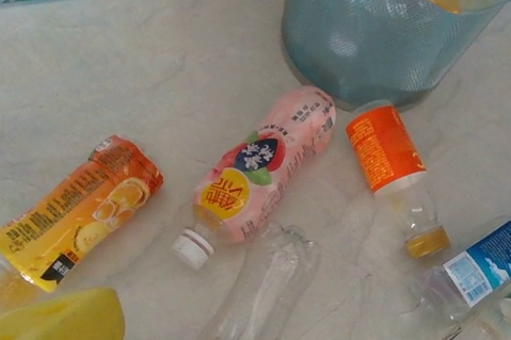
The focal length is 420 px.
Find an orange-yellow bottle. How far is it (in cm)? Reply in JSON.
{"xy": [81, 208], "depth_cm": 32.4}
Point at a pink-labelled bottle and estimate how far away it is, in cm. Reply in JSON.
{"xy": [264, 166], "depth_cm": 36.5}
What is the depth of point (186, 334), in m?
0.348
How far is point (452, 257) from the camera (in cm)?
37.9
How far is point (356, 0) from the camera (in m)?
0.349
